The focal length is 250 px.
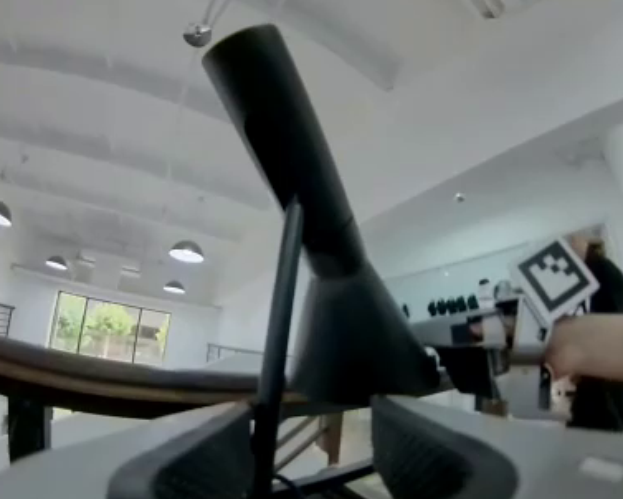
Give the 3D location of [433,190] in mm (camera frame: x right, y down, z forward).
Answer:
(1076, -534, 2089)

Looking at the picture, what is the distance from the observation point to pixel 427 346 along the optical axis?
0.224 meters

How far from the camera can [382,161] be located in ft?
8.606

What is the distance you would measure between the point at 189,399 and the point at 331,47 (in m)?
3.060

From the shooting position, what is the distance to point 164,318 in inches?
248.63

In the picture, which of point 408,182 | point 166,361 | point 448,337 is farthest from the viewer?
point 166,361

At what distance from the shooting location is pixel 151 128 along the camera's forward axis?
3.320 metres

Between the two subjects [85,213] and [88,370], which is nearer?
[88,370]

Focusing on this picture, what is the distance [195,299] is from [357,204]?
601.2 centimetres

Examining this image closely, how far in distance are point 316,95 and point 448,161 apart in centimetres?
192.2

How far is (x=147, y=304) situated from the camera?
20.306 feet

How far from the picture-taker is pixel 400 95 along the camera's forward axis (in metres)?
2.599

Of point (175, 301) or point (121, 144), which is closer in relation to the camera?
point (121, 144)

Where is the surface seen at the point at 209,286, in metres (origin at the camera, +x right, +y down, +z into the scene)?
(-3.056, 1.072, 7.028)

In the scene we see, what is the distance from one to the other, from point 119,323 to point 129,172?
4.337 m

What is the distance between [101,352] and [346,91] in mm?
7920

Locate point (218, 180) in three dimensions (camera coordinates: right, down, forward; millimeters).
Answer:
(-1724, -1317, 4497)

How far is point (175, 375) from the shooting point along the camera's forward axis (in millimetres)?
339

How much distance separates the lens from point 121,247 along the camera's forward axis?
18.464 ft

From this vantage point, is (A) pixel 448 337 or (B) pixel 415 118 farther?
(B) pixel 415 118

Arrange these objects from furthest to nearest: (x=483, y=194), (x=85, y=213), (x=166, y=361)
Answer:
(x=166, y=361), (x=85, y=213), (x=483, y=194)

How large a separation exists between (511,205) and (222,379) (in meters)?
4.193

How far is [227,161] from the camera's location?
4.058m
